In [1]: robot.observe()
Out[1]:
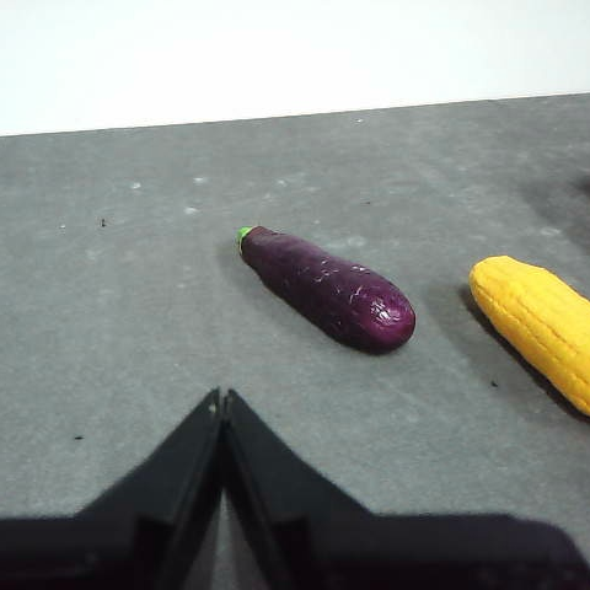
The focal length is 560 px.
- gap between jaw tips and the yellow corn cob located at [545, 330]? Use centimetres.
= 22.7
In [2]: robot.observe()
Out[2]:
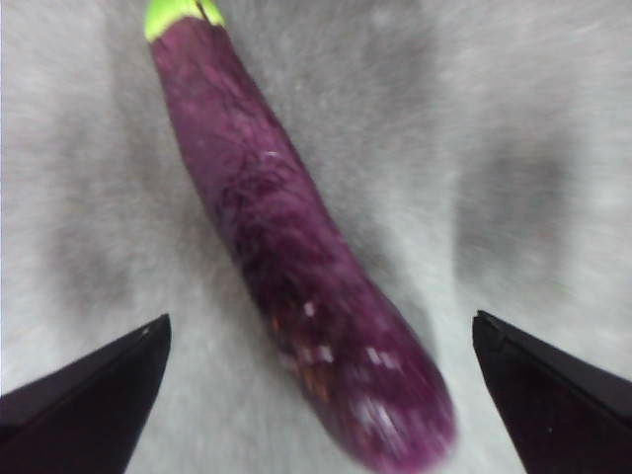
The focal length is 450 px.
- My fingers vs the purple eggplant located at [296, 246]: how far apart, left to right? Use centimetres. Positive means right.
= -0.8
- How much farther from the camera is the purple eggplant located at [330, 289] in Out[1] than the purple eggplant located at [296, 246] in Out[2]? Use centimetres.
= 20.2
